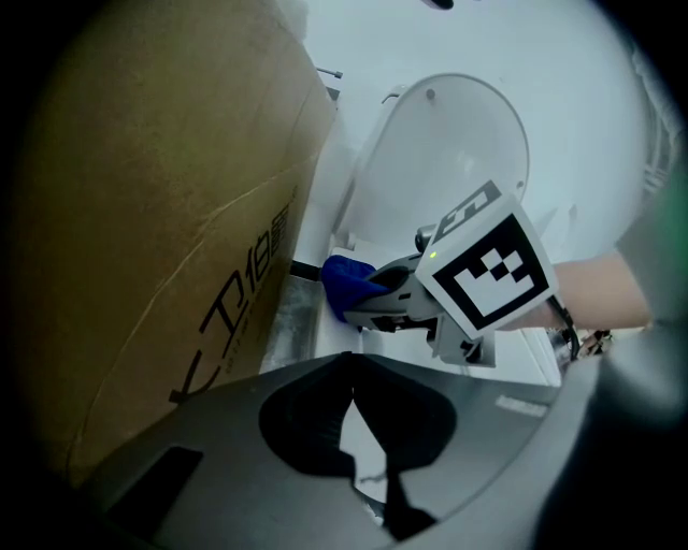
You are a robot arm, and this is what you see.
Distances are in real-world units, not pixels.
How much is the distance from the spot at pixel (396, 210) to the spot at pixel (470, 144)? 7.5 inches.
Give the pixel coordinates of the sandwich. This image doesn't seem to have a sandwich in it.
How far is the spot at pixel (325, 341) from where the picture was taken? 7.2 inches.
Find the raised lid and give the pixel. (453, 149)
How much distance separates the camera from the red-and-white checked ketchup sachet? I don't see a red-and-white checked ketchup sachet.
